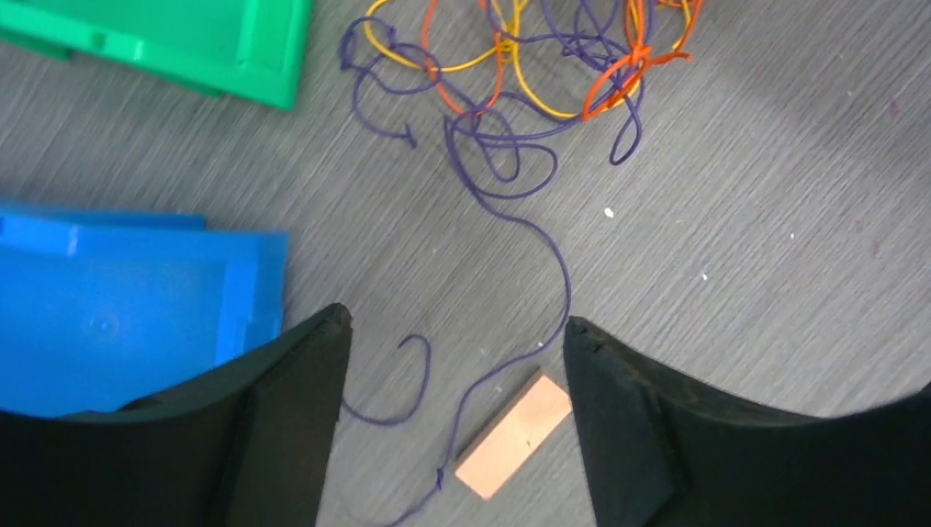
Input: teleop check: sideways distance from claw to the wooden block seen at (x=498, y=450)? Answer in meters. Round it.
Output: right: 0.02 meters
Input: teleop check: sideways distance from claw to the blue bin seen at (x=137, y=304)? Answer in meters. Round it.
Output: left: 0.19 meters
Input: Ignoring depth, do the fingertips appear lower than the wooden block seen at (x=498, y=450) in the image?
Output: no
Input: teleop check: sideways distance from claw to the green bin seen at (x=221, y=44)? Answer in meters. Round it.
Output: left: 0.13 meters
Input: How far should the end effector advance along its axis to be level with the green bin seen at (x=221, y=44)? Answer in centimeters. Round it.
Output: 18 centimeters
